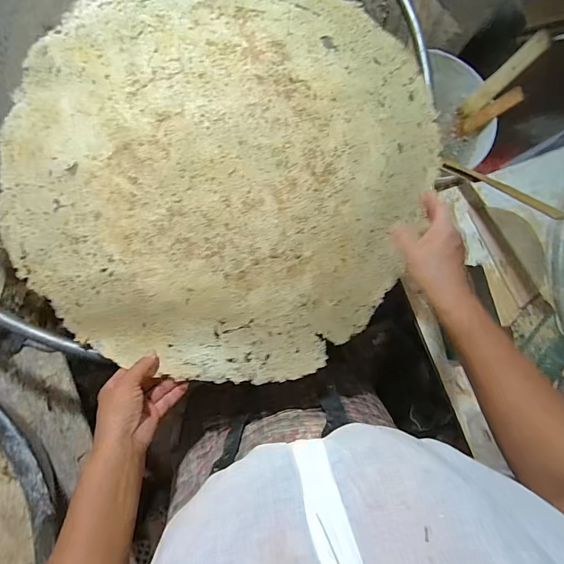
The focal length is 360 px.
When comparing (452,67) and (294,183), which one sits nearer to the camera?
(294,183)

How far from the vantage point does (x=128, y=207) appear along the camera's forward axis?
473 millimetres

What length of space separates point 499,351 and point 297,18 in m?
0.527

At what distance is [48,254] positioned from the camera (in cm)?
45.7

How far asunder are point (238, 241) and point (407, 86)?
35.3 cm

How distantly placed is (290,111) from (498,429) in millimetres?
465

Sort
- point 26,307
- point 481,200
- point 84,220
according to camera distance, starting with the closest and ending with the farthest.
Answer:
point 84,220 → point 26,307 → point 481,200

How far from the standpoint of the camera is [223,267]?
0.484m

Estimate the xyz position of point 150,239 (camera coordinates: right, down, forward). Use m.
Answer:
(-0.177, -0.058, 0.474)

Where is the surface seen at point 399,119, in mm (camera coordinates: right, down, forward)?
(176, -245, 530)

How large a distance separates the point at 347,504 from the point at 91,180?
1.536ft

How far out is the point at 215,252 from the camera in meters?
0.484

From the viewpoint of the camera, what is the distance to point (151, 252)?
0.472 metres

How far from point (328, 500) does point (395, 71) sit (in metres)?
0.568

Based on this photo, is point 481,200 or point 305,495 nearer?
point 305,495

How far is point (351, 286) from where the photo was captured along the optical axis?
52.7 centimetres

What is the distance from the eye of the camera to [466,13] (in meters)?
0.782

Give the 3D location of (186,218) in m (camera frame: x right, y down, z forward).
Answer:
(-0.130, -0.088, 0.481)

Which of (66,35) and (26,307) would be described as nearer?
(66,35)

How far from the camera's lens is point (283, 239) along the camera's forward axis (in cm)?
49.7

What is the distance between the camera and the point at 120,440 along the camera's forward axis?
1.230 feet

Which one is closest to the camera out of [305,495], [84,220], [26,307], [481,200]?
[305,495]

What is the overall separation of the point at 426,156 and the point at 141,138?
418 mm
